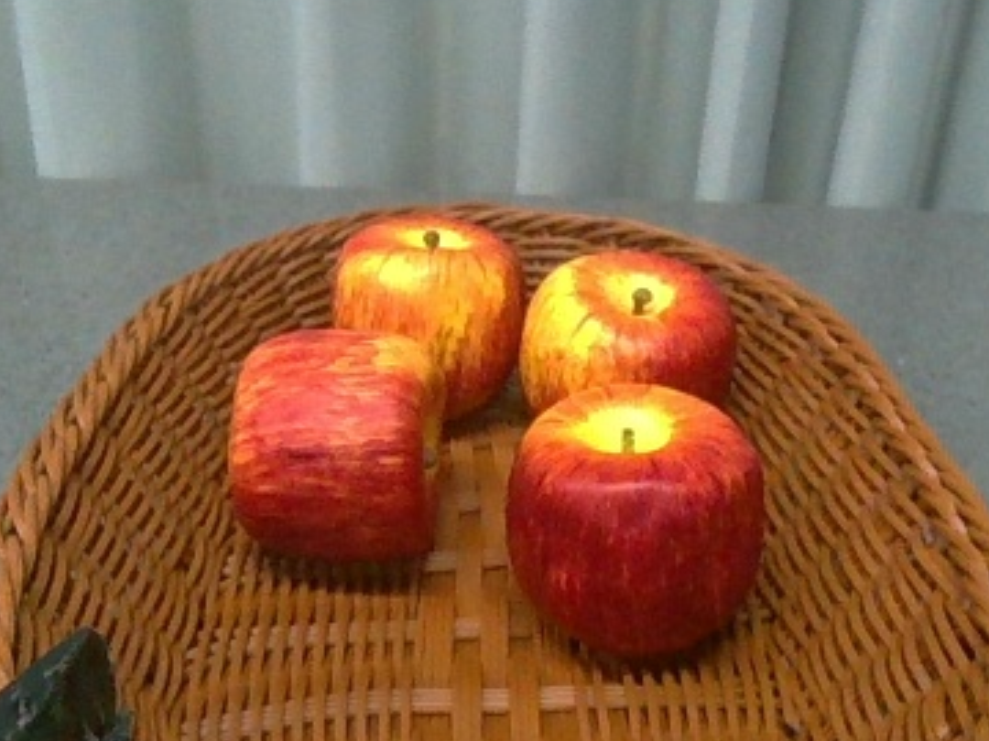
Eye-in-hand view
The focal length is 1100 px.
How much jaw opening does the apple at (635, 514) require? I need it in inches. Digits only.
2.6
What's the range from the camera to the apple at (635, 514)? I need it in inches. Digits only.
10.2
